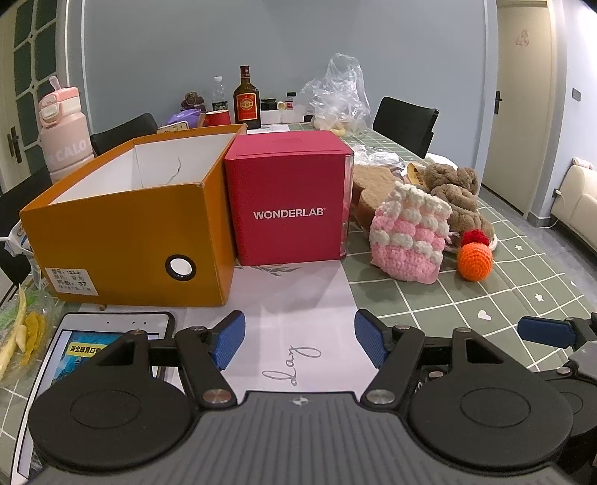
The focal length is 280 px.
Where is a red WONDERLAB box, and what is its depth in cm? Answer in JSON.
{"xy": [291, 202], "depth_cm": 25.7}
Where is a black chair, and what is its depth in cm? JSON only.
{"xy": [405, 125], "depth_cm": 80.3}
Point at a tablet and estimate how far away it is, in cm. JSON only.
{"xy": [75, 347], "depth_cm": 18.0}
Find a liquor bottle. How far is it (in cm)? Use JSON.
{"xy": [246, 101], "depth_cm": 90.2}
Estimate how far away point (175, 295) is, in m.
0.229
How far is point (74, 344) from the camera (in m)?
0.182
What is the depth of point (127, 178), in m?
0.396
